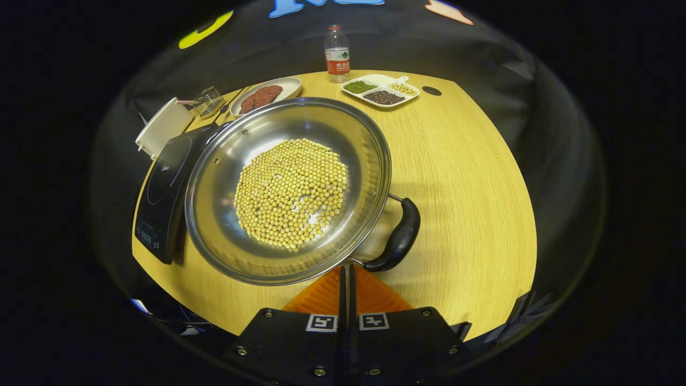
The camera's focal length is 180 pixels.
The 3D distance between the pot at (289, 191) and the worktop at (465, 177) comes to 26.6 cm.
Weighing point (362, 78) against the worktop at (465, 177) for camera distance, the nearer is the worktop at (465, 177).
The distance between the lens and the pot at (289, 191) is 22.1 cm.
